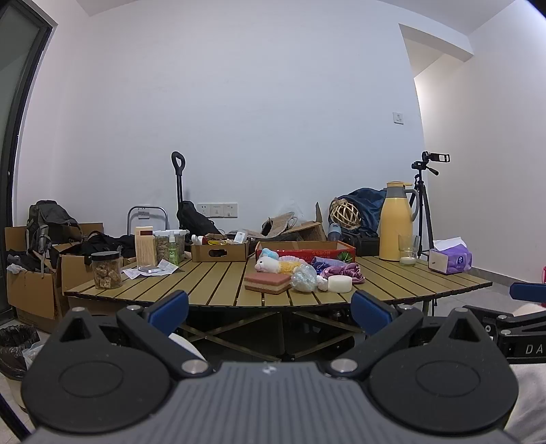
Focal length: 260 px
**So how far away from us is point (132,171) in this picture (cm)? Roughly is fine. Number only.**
148

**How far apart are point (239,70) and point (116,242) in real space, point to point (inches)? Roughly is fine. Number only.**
52

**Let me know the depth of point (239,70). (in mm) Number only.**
1471

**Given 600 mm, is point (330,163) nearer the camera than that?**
no

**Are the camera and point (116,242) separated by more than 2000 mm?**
no

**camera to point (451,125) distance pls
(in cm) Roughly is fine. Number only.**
213

